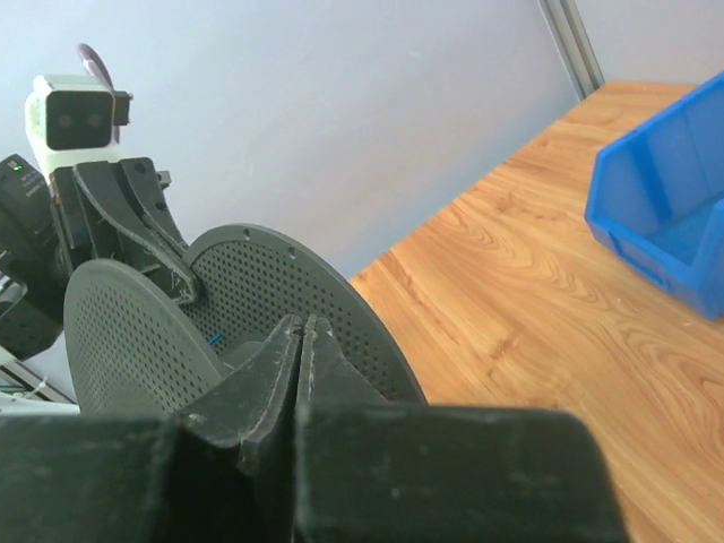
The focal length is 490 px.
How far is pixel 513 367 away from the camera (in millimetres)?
498

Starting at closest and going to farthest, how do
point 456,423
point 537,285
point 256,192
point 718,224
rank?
point 456,423 → point 718,224 → point 537,285 → point 256,192

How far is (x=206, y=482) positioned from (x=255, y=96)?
0.719 metres

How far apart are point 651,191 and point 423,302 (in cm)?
28.1

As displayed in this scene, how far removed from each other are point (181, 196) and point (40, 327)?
0.384 meters

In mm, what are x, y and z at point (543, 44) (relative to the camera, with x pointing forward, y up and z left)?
(785, 357, -284)

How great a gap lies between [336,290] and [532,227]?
0.497 m

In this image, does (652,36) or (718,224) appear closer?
(718,224)

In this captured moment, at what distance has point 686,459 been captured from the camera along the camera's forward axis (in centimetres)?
36.0

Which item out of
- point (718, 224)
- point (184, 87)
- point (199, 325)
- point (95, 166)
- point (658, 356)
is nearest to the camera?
point (199, 325)

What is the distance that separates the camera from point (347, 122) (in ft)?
2.454

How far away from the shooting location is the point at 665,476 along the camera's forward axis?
0.358 metres

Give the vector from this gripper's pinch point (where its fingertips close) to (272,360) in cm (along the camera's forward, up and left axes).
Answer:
(-4.5, -0.2, 0.0)

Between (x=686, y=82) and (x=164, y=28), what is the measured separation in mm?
699

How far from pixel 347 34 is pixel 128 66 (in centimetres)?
31.1

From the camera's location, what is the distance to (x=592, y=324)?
485 mm

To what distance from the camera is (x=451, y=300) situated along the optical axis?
24.60 inches

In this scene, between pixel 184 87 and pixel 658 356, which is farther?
pixel 184 87

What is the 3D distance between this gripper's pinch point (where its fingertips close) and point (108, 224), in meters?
0.204

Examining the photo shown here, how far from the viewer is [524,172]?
74.5 centimetres

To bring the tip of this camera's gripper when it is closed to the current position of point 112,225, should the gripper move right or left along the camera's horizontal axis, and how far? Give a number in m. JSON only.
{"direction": "left", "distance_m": 0.137}

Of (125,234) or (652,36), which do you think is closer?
(125,234)

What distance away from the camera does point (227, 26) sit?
0.650 m

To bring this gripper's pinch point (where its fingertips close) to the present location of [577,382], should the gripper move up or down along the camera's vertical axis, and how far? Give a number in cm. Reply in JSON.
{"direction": "down", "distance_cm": 8.2}

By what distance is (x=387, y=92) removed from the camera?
2.446ft

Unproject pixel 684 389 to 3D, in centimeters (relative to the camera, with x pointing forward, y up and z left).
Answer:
(39.4, -9.1, -24.8)

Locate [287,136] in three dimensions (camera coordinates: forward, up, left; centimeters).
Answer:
(73.1, 20.6, 11.4)
